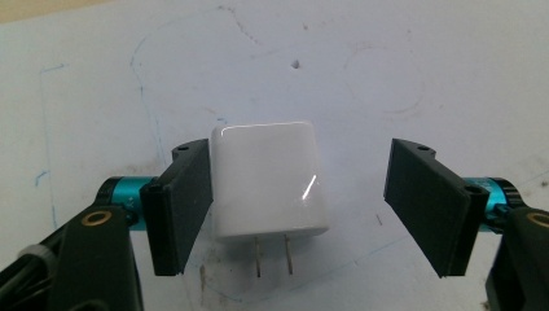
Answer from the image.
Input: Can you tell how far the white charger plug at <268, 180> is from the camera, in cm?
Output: 11.3 cm.
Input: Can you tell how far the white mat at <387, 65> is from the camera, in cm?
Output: 17.6 cm.
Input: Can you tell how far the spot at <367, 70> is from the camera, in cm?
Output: 17.4 cm.
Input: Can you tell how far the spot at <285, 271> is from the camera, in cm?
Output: 12.7 cm.
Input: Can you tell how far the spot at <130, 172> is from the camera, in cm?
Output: 14.3 cm.
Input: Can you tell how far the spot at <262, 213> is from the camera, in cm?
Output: 10.8 cm.
